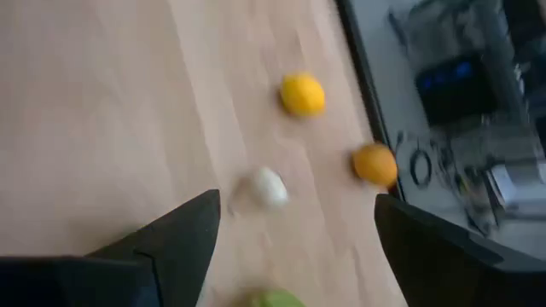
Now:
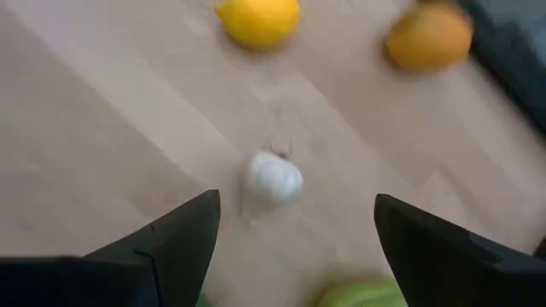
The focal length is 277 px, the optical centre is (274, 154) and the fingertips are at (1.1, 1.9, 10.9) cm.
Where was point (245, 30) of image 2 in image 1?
[294, 99]
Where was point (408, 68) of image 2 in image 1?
[361, 177]
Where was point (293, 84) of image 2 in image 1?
[297, 144]
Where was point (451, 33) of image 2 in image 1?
[388, 166]
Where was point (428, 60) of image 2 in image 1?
[372, 177]
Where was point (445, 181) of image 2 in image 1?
[353, 261]
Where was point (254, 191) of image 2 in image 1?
[258, 188]
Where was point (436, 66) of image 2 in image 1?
[374, 182]
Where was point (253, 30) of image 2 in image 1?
[298, 101]
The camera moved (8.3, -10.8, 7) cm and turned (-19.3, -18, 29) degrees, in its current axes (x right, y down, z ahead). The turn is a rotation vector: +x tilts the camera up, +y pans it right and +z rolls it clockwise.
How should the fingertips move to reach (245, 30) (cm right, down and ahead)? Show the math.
Same point in image 1: (294, 99)
Lens distortion: small
With the camera's turn undone = (294, 99) rotated by (19.3, 18, -29) degrees = (329, -41)
Shift in x = 329 - 245 = 84 px
Pixels from centre = 329 - 274 = 55 px
Depth = (focal length * move right - pixels from centre * move ahead) / shift = (277 * 8.3 - 55 * 7) / 84 = (2299.1 - 385) / 84 = 1914.1 / 84 = 22.8 cm
Right of the camera ~ -2.5 cm
Down from the camera ~ -10.4 cm
From the fingertips = (right, down, depth) - fingertips = (-2.5, -10.4, 22.8) - (1.1, 1.9, 10.9) = (-3.6, -12.3, 11.9) cm
Is that point where the fingertips would close? no
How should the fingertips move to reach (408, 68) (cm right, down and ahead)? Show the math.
Same point in image 1: (361, 177)
Lens distortion: small
With the camera's turn undone = (361, 177) rotated by (19.3, 18, -29) degrees = (451, -2)
Shift in y = -2 - 68 = -70 px
Pixels from centre = -2 - 154 = -156 px
Depth = (focal length * move down - pixels from centre * move ahead) / shift = (277 * (-10.8) - (-156) * 7) / (-70) = (-2991.6 - (-1092)) / (-70) = -1899.6 / (-70) = 27.1 cm
Right of the camera = (x - centre x) * depth / focal length = (408 - 274) * 27.1 / 277 = 13.1 cm
Down from the camera = (y - centre y) * depth / focal length = (68 - 154) * 27.1 / 277 = -8.4 cm
From the fingertips = (right, down, depth) - fingertips = (13.1, -8.4, 27.1) - (1.1, 1.9, 10.9) = (12.0, -10.3, 16.2) cm
Is that point where the fingertips would close? no
